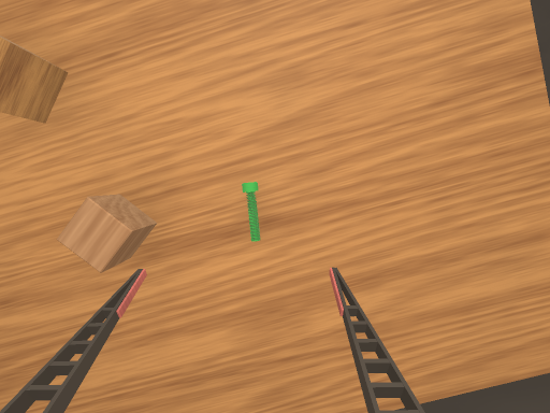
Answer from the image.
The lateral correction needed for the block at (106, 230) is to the left.
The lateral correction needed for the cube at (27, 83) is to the left.
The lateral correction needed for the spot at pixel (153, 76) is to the left.
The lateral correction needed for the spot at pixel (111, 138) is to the left.
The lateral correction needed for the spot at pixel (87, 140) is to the left.
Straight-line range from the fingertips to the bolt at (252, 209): 6.3 centimeters.
